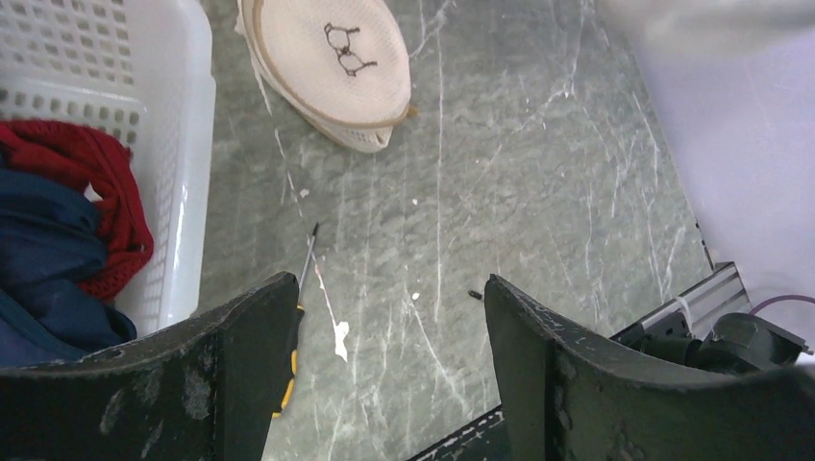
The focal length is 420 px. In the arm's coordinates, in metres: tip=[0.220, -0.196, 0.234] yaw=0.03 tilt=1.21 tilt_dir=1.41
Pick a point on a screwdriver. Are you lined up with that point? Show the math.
Screwdriver: at (312, 239)
Going straight down, the gripper lands at: (272, 319)
Error right in the image ≈ 0.027 m
Error up in the image ≈ 0.070 m
Image right, in the arm's axes = (cos(yaw), sin(yaw)) = (cos(0.03), sin(0.03)) = (1.000, 0.030)
Image up, in the arm's axes = (-sin(yaw), cos(yaw)) = (-0.030, 1.000)
Move = error right × image right + error up × image up = 0.027 × (1.000, 0.030) + 0.070 × (-0.030, 1.000) = (0.025, 0.071) m
Target = tip + move = (0.220, -0.196) + (0.025, 0.071) = (0.245, -0.125) m
Length of the move = √(0.025² + 0.071²) = 0.075 m
Lined up (within 0.02 m)? 0.075 ≥ 0.02, so no
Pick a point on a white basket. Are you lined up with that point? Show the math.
White basket: at (106, 60)
Going straight down, the gripper lands at: (272, 319)
Error right in the image ≈ -0.138 m
Error up in the image ≈ 0.167 m
Image right, in the arm's axes = (cos(yaw), sin(yaw)) = (cos(0.03), sin(0.03)) = (1.000, 0.030)
Image up, in the arm's axes = (-sin(yaw), cos(yaw)) = (-0.030, 1.000)
Move = error right × image right + error up × image up = -0.138 × (1.000, 0.030) + 0.167 × (-0.030, 1.000) = (-0.143, 0.163) m
Target = tip + move = (0.220, -0.196) + (-0.143, 0.163) = (0.077, -0.033) m
Length of the move = √((-0.143)² + 0.163²) = 0.217 m
Lined up (within 0.02 m)? 0.217 ≥ 0.02, so no
